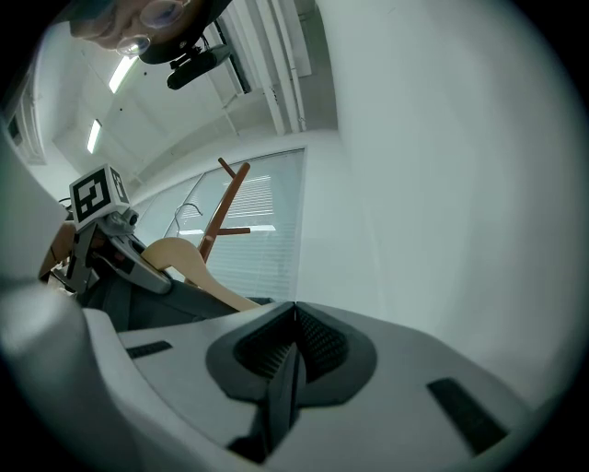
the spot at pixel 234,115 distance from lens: 1.29 meters
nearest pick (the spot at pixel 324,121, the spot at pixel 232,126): the spot at pixel 324,121
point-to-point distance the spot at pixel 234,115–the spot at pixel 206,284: 1.99 meters
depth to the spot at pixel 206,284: 0.17 meters
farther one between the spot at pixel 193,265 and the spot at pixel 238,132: the spot at pixel 238,132
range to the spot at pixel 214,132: 1.43 meters
